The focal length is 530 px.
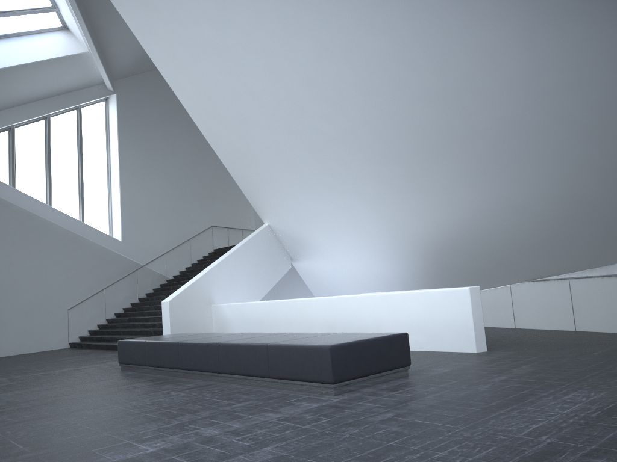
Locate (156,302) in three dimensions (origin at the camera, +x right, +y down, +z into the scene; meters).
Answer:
(-5.33, 2.51, 18.79)

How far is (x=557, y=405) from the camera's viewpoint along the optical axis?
4.83 m

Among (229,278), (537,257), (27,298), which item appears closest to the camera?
(537,257)

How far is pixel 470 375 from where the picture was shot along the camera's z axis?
22.0ft

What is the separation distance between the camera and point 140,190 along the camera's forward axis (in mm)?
21420

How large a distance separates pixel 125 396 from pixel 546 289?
29.8 ft

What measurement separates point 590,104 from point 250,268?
37.6ft

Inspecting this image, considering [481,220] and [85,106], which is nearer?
[481,220]

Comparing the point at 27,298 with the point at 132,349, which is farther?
the point at 27,298

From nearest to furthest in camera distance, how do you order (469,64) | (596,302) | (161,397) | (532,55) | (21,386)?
(161,397), (532,55), (469,64), (21,386), (596,302)

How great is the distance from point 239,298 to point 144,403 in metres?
9.70

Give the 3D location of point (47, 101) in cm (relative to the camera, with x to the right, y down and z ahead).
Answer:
(-899, -445, 1839)

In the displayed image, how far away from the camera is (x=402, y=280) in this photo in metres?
16.2

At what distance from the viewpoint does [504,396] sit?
536 centimetres

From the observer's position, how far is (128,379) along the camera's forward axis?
8.76 m

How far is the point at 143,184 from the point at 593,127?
1745cm

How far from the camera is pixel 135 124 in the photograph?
2168 cm

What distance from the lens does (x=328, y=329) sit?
11425mm

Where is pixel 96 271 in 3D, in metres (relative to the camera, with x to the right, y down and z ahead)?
(-7.63, 1.46, 19.21)

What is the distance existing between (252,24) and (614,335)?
9.04 meters

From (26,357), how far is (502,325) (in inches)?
508

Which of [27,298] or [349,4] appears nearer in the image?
[349,4]

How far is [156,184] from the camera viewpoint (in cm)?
2222
